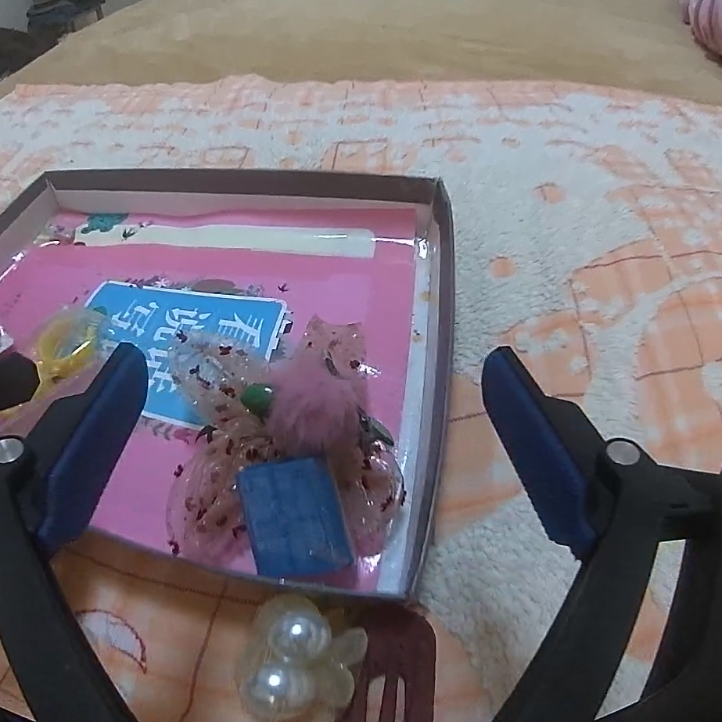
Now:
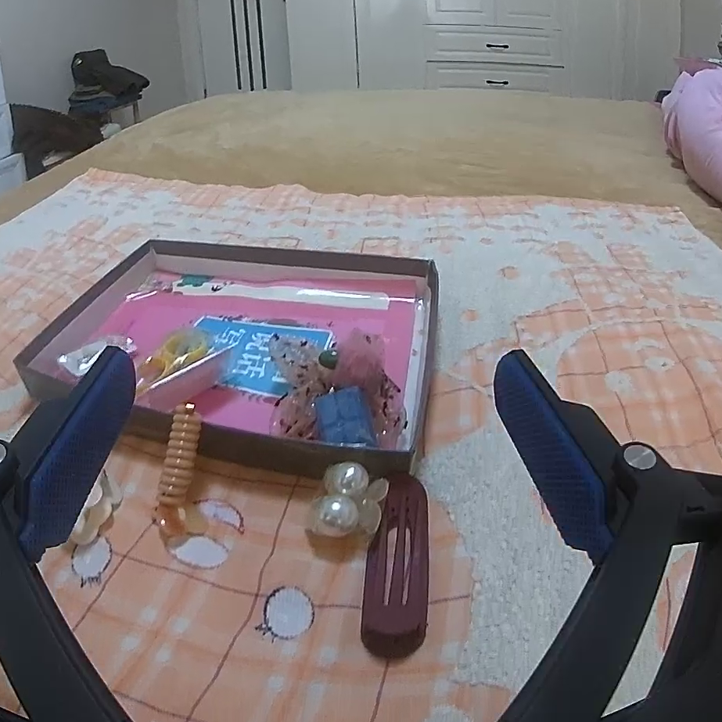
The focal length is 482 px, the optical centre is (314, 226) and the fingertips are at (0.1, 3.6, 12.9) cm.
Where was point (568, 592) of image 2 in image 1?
out of view
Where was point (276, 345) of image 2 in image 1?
[185, 349]
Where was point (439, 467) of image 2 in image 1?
[457, 566]
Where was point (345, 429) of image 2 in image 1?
[289, 539]
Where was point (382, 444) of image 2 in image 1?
[359, 552]
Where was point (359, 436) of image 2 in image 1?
[314, 554]
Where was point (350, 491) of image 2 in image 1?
[297, 658]
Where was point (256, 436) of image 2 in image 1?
[148, 550]
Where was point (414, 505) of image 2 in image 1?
[413, 656]
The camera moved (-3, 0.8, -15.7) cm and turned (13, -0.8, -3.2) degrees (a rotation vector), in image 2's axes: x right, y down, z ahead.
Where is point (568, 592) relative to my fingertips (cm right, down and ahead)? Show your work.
In image 1: out of view, so can't triangulate
Depth by eye ≈ 16.3 cm
Right of the camera ≈ 12.8 cm
Down from the camera ≈ 18.4 cm
Offset = (right, down, depth) − fingertips = (12.8, 18.4, 16.3) − (0.1, 3.6, 12.9) = (12.7, 14.8, 3.4) cm
Between the fingers? no
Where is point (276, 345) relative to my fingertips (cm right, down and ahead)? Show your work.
In image 1: (185, 349)
Lens distortion: small
Without the rotation = (185, 349) rotated by (-13, 0.8, 3.2) degrees = (171, 466)
Parallax in y = 466 − 345 = 121 px
Pixels from centre = 466 − 226 = 240 px
Depth = (focal length × move down − pixels from centre × move ahead) / parallax = (482 × 0.8 − 240 × (-15.7)) / 121 = (385.6 − (-3768)) / 121 = 4153.6 / 121 = 34.3 cm
Right of the camera ≈ -2.8 cm
Down from the camera ≈ 8.7 cm
Offset = (right, down, depth) − fingertips = (-2.8, 8.7, 34.3) − (0.1, 3.6, 12.9) = (-2.9, 5.1, 21.4) cm
Between the fingers? no
